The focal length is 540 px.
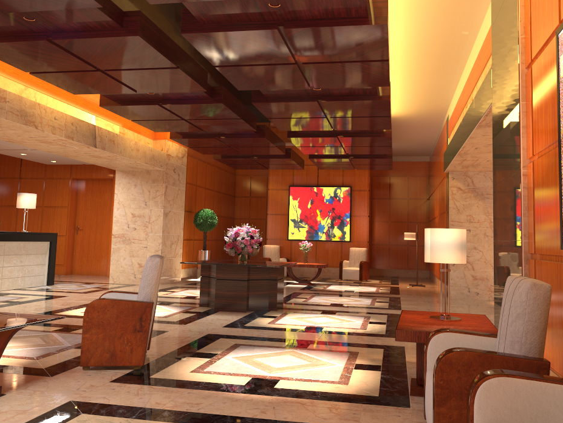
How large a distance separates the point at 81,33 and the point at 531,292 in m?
5.24

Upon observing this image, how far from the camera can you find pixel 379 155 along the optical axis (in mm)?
13726

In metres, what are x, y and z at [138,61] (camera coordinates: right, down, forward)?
(-1.77, -1.85, 6.61)

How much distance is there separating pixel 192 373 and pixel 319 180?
12800 millimetres

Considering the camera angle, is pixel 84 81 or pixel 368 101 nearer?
pixel 84 81

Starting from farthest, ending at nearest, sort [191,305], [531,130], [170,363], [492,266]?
[492,266], [191,305], [170,363], [531,130]

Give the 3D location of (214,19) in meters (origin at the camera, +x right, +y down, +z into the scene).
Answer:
(-0.70, -1.97, 5.47)

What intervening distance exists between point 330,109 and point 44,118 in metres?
4.58

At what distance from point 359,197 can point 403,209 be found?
2.60m

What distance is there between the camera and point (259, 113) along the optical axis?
1298cm

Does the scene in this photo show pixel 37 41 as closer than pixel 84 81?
Yes

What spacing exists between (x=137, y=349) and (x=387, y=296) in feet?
25.7

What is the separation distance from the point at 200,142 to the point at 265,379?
8.40 m

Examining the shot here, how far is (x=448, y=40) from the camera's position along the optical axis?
7893mm

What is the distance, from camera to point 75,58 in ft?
21.6

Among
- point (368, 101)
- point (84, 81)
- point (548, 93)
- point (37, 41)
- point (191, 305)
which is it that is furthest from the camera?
point (191, 305)

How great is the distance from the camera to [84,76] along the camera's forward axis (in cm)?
730

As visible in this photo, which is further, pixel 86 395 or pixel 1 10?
pixel 1 10

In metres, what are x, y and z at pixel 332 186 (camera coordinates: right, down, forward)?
(1.61, -0.80, 16.89)

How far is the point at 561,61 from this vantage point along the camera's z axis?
342cm

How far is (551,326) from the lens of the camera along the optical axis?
3864 millimetres

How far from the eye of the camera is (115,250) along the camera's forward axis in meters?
13.2

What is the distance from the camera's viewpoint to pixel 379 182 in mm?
18817
